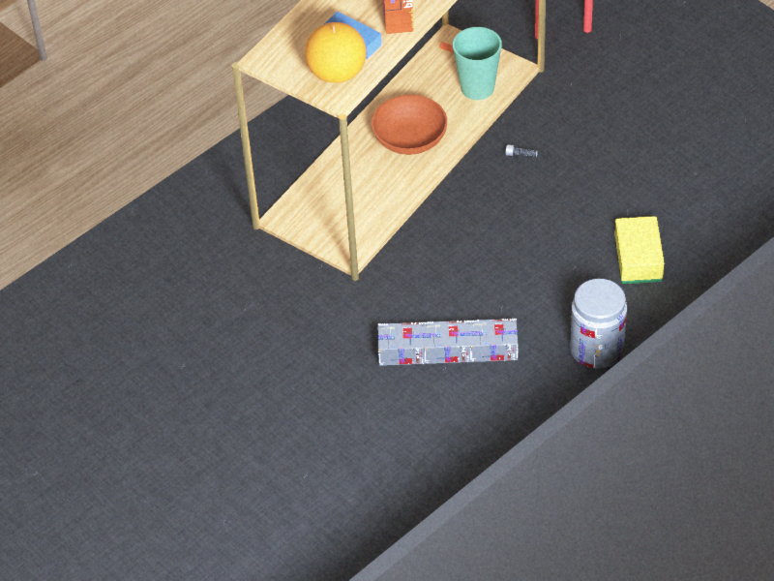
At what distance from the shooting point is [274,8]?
481.7cm

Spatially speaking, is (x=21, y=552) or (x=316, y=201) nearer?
(x=21, y=552)

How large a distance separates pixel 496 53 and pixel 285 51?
1.385 feet

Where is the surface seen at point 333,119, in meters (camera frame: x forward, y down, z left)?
(3.306, -0.254, 0.080)

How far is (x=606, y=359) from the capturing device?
117.12 inches

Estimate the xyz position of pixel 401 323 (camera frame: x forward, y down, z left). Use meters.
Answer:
(3.011, 0.045, -0.019)

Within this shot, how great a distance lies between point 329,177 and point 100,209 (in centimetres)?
133.7

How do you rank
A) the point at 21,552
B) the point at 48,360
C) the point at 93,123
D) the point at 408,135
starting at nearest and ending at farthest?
the point at 21,552 → the point at 48,360 → the point at 408,135 → the point at 93,123

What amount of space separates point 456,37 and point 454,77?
92 mm

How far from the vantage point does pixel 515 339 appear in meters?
2.986

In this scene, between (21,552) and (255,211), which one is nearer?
(21,552)

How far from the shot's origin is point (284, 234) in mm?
3157

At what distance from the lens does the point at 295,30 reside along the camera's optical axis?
9.725 ft

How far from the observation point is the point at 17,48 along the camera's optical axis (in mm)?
4745

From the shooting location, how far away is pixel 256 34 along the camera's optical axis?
4767mm

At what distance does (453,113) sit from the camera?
3294 mm

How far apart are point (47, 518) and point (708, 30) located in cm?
126.8
